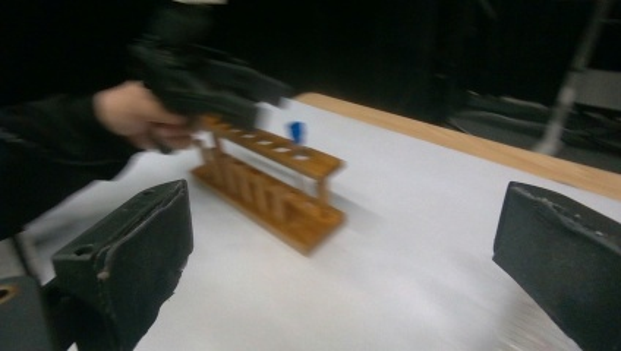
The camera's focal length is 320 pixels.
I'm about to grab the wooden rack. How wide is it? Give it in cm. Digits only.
9.9
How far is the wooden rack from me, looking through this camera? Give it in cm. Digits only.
36.5
